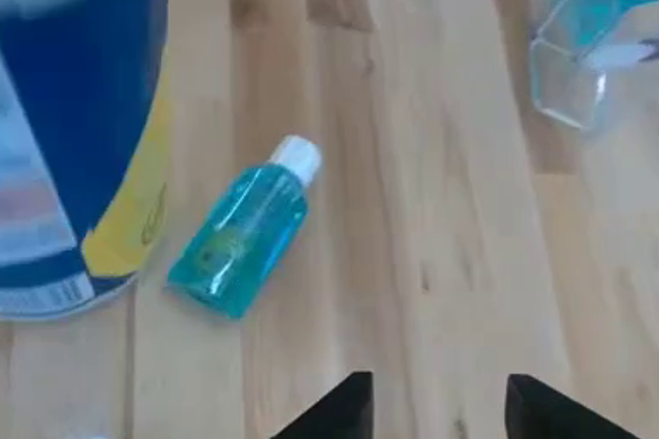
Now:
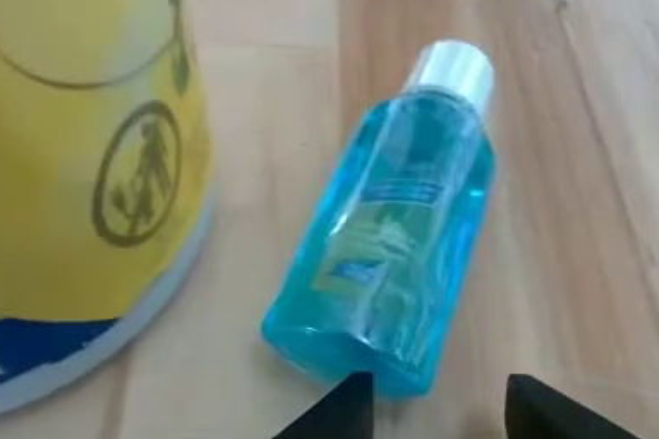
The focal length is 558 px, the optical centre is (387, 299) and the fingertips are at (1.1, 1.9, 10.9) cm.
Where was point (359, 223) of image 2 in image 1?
[223, 234]
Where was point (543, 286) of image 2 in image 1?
[336, 247]
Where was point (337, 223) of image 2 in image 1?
[215, 228]
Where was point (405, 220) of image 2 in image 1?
[245, 240]
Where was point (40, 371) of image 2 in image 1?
[104, 294]
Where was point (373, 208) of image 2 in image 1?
[232, 229]
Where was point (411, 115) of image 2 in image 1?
[264, 182]
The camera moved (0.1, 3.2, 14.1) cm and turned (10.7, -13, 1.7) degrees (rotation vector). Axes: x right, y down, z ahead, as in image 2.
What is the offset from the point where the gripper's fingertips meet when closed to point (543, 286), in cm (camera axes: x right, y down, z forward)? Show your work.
Match in image 1: (336, 247)
Lens distortion: small
Corrected for the turn = (336, 247) rotated by (-10.7, 13, -1.7) degrees = (464, 352)
Shift in x = 464 - 543 = -79 px
Pixels from centre = 464 - 387 = 77 px
Depth = (focal length × move right - pixels from centre × move ahead) / shift = (558 × 0.1 - 77 × 14.1) / (-79) = (55.8 - 1085.7) / (-79) = -1029.9 / (-79) = 13.0 cm
Right of the camera = (x - centre x) × depth / focal length = (543 - 387) × 13.0 / 558 = 3.6 cm
Down from the camera = (y - centre y) × depth / focal length = (286 - 299) × 13.0 / 558 = -0.3 cm
From the fingertips = (right, down, depth) - fingertips = (3.6, -0.3, 13.0) - (1.1, 1.9, 10.9) = (2.5, -2.2, 2.1) cm
Would the fingertips close on that exact spot? no
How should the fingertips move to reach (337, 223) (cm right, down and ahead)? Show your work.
Match in image 1: (215, 228)
Lens distortion: small
Corrected for the turn = (215, 228) rotated by (-10.7, 13, -1.7) degrees = (347, 337)
Shift in y = 337 - 223 = 114 px
Pixels from centre = 337 - 299 = 38 px
Depth = (focal length × move down - pixels from centre × move ahead) / shift = (558 × 3.2 - 38 × 14.1) / 114 = (1785.6 - 535.8) / 114 = 1249.8 / 114 = 11.0 cm
Right of the camera = (x - centre x) × depth / focal length = (337 - 387) × 11.0 / 558 = -1.0 cm
Down from the camera = (y - centre y) × depth / focal length = (223 - 299) × 11.0 / 558 = -1.5 cm
From the fingertips = (right, down, depth) - fingertips = (-1.0, -1.5, 11.0) - (1.1, 1.9, 10.9) = (-2.1, -3.4, 0.1) cm
Would the fingertips close on that exact spot? no
